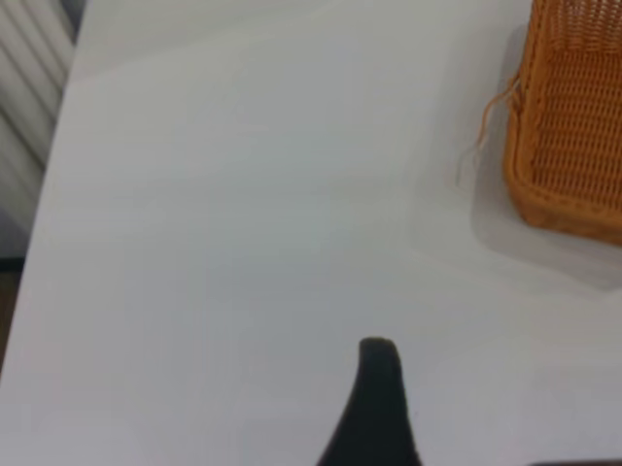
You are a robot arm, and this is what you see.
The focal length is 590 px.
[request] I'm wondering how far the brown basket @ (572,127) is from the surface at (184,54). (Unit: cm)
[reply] 43.9 centimetres
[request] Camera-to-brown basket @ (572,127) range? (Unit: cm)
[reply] 60.3 centimetres
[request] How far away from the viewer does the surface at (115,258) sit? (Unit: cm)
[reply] 57.9 centimetres
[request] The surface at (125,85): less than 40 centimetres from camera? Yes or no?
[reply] No
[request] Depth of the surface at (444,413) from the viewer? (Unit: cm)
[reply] 49.3 centimetres
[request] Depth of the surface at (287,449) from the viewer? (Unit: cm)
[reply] 48.5 centimetres
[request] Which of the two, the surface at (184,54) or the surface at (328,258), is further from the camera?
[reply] The surface at (184,54)
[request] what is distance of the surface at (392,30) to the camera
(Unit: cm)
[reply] 71.2 centimetres
